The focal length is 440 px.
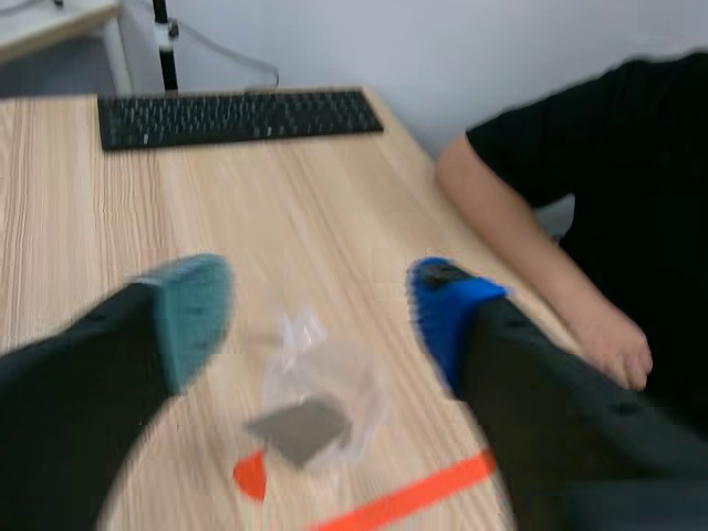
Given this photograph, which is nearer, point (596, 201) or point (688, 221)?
point (688, 221)

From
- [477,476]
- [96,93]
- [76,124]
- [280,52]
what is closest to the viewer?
[477,476]

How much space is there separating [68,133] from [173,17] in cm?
37.7

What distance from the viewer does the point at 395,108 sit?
31.78 inches

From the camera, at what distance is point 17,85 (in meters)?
0.88

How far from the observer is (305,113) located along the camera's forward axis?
693mm

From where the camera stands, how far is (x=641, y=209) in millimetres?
486

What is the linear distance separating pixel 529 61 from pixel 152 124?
0.59 metres

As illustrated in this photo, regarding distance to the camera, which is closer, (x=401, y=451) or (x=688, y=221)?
(x=401, y=451)

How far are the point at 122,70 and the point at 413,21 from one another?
68.6 cm

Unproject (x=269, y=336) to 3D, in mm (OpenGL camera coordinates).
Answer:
(-92, -74, -436)

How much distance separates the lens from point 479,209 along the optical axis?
0.57 meters

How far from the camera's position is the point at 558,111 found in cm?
51.8

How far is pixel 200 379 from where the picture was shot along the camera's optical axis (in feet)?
1.30

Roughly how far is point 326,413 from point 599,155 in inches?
16.62

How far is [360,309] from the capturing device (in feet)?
1.56

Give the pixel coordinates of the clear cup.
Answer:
[352, 378]

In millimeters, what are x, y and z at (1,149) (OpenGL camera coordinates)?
(-459, 145, -546)
